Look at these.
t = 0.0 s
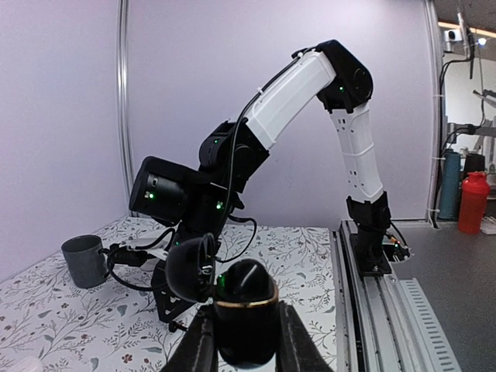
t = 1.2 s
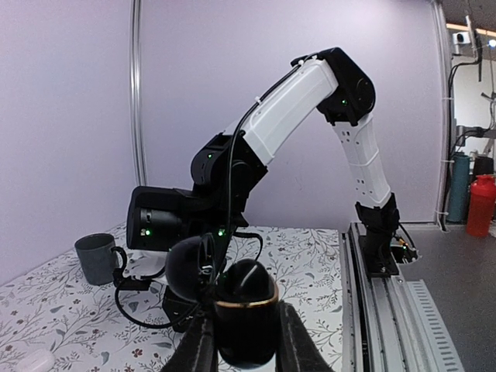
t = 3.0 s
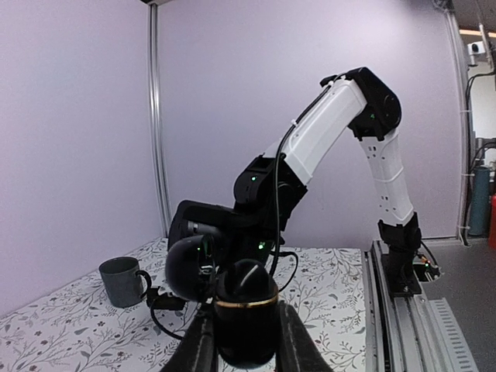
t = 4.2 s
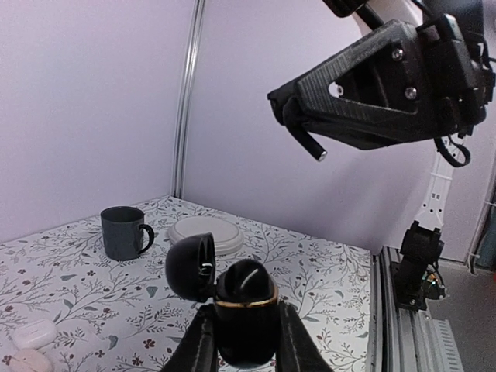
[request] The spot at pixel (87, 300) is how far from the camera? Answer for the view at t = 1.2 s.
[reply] 41.4 cm.
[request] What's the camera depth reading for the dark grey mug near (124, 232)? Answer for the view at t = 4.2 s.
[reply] 45.5 cm.
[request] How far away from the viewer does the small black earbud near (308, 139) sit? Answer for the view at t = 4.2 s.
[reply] 12.0 cm.
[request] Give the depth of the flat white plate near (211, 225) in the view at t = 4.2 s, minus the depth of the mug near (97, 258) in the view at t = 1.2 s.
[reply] 20.0 cm.
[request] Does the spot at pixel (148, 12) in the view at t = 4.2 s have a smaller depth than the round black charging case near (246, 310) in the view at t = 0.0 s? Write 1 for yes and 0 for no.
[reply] 0
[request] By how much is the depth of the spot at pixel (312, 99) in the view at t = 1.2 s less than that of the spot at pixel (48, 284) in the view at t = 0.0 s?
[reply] 10.2 cm.
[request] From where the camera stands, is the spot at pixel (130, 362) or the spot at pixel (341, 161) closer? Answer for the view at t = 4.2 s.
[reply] The spot at pixel (130, 362).
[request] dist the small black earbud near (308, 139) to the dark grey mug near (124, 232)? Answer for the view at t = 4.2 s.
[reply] 43.7 cm.
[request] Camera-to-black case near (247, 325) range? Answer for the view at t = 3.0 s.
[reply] 7.3 cm.
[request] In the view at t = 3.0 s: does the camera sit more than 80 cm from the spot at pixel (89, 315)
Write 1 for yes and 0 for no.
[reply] 0
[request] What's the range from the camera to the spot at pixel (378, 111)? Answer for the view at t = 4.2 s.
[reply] 11.0 cm.
